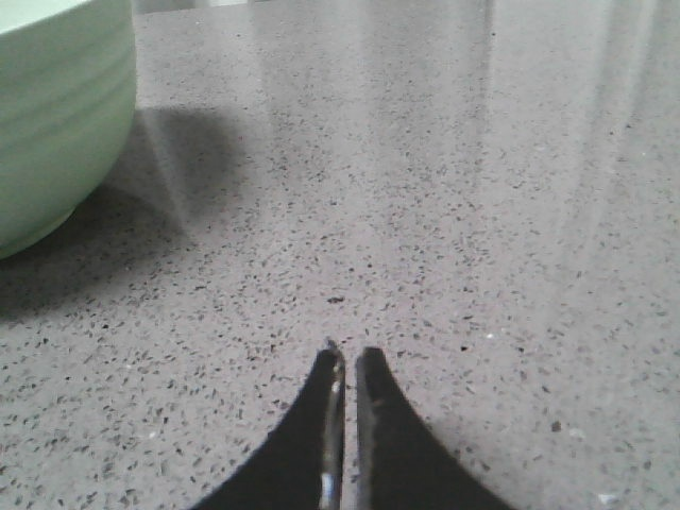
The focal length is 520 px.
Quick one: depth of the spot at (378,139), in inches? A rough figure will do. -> 12 in
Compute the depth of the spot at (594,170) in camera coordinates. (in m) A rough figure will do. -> 0.25 m
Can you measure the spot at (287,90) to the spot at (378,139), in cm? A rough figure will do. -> 11 cm
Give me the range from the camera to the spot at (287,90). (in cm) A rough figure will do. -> 37 cm
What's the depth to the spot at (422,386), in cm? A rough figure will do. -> 16 cm
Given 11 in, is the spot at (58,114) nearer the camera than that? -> yes
